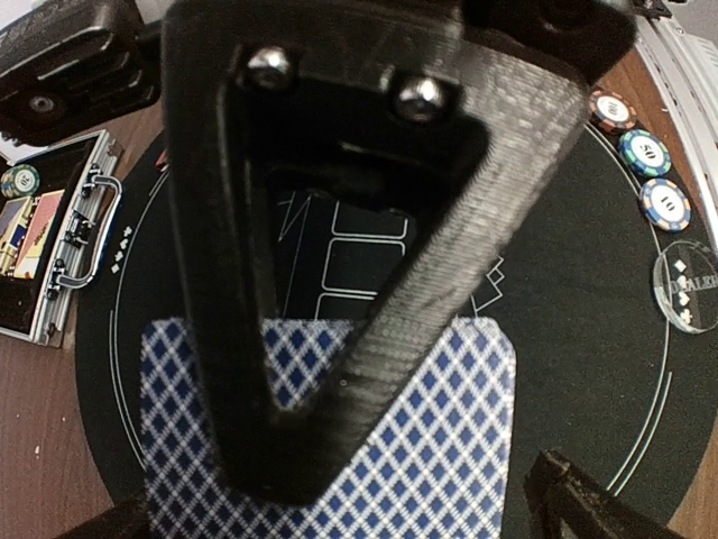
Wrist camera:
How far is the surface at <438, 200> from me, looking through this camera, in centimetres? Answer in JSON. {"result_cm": 7.4}
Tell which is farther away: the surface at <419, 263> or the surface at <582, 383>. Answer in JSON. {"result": "surface at <582, 383>"}
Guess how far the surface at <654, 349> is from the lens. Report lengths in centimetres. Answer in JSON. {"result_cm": 17.5}
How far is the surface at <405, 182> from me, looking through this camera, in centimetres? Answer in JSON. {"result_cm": 7.3}
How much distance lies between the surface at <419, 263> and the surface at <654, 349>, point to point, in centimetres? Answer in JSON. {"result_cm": 20.7}
